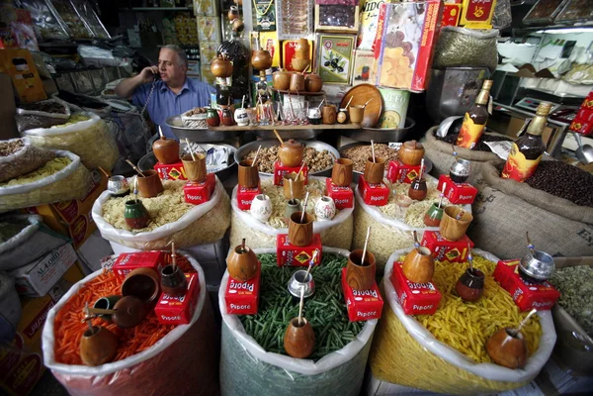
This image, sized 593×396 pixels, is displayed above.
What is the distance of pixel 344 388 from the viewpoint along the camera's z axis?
1.02m

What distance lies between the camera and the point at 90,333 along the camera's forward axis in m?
0.89

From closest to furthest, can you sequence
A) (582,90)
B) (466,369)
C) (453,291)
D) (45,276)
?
(466,369), (453,291), (45,276), (582,90)

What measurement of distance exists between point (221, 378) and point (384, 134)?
6.11 ft

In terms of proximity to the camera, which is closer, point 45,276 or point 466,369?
point 466,369

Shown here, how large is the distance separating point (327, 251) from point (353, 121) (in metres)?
1.12

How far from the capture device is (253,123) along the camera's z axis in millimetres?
2006

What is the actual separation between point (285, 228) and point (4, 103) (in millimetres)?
1930

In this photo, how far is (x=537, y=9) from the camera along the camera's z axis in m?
2.86

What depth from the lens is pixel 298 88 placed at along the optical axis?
2.02 meters

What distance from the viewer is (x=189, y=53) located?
4746 mm

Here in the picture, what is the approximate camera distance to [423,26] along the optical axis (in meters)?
1.82

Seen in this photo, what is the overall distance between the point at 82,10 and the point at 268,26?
304cm

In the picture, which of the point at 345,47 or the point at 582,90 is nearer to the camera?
the point at 345,47

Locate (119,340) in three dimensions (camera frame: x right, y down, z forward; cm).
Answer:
(-65, 52, 100)

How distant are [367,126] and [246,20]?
1.50m

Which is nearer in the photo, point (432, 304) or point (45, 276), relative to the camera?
point (432, 304)

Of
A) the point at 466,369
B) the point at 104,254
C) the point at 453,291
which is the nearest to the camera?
the point at 466,369

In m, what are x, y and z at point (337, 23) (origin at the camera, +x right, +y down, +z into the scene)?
(0.32, -1.37, 2.15)

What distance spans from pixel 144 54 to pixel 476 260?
5.93 m

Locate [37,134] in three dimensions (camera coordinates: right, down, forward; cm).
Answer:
(-160, -39, 169)

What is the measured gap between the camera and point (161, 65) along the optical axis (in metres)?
2.56

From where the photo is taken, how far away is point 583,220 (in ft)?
4.18
